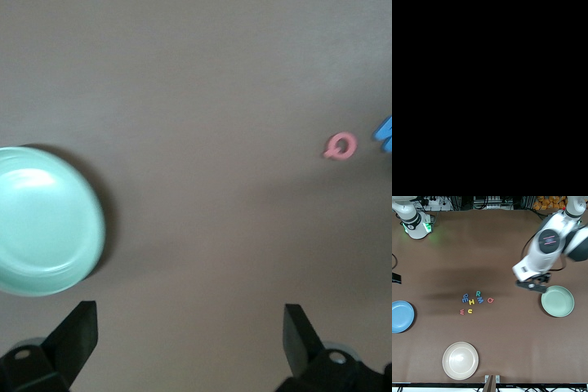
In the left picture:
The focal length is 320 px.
What's the horizontal offset of the mint plate at (24, 220) from the tool tip in this view?
A. 240 mm to the right
B. 240 mm to the left
B
In the wrist camera, up or down from the end effector centerline, how far is the mint plate at (24, 220)? No need to be exact.
11 mm up.
Distance the end effector must still advance to come level with the mint plate at (24, 220)?
A. 259 mm
B. 1213 mm
C. 725 mm
D. 433 mm
A
